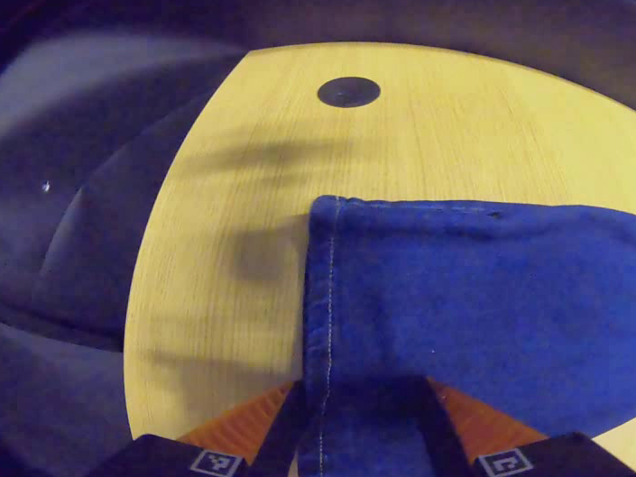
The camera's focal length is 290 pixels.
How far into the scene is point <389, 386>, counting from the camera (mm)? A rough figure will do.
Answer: 128 mm
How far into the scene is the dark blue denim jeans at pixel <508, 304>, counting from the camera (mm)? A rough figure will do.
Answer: 137 mm
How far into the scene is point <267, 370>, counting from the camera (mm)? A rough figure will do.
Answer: 146 mm
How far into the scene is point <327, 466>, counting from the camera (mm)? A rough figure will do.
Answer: 109 mm
